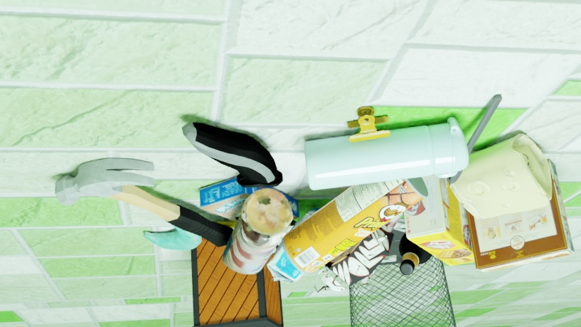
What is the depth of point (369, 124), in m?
0.779
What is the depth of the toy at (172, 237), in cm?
115.1
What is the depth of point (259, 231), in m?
0.965
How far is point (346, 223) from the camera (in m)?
0.914
